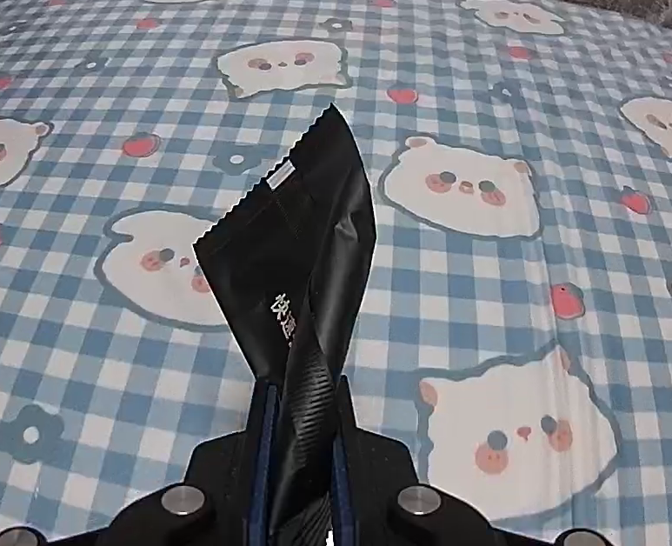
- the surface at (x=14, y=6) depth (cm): 48.1
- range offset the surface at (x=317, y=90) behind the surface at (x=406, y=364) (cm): 12.6
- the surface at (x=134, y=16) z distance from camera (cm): 44.8
